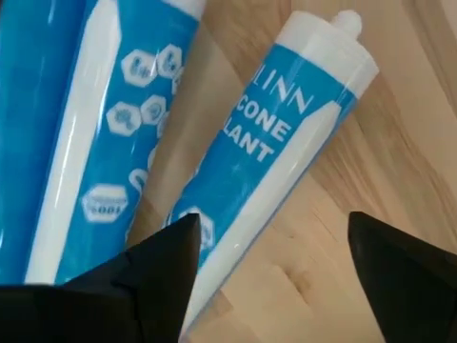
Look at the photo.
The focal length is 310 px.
you're the gripper. is the Gorilla sealant tube at (139, 31) less than 0.07 m from your fingertips?
[A] No
[B] Yes
A

How far would the fingers have to move in a straight line to touch the blue silicone tube at (9, 90)?
[A] 0.235 m
[B] 0.137 m
[C] 0.080 m
B

